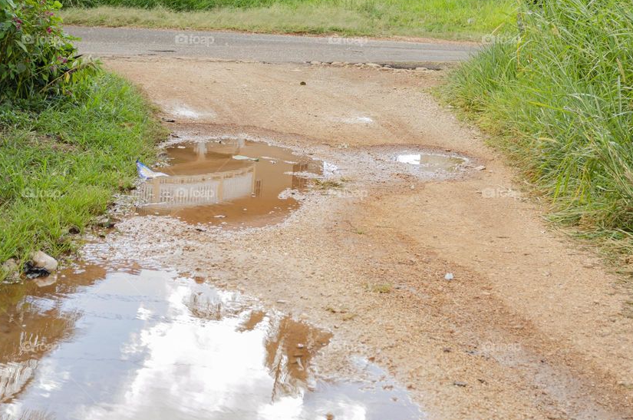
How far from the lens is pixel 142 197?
216 inches

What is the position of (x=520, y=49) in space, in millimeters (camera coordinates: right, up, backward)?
(2107, 1655, -7630)

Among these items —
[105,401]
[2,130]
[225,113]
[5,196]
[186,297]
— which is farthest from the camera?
[225,113]

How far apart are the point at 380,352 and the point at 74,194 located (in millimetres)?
2600

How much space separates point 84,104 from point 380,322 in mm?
4275

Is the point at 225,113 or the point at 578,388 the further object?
the point at 225,113

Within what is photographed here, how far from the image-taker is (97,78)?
7.70 metres

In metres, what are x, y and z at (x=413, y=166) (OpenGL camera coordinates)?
(0.89, 0.40, -6.81)

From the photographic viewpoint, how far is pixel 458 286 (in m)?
4.30

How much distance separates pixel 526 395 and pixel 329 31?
11385 mm

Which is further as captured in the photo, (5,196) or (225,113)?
(225,113)

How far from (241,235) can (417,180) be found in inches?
80.8

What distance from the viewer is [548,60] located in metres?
6.82

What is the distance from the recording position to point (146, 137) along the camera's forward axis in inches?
269

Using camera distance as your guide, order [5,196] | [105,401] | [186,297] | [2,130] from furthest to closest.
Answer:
1. [2,130]
2. [5,196]
3. [186,297]
4. [105,401]

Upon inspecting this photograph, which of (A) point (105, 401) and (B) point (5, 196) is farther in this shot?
(B) point (5, 196)

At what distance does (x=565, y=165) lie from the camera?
5.84 meters

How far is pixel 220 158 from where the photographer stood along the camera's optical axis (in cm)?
653

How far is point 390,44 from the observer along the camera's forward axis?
13.1m

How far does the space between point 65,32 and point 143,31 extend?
1452mm

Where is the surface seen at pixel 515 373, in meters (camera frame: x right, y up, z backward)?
(0.92, -0.76, -3.42)

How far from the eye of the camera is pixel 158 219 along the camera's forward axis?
16.6 ft

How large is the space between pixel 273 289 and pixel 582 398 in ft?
5.60
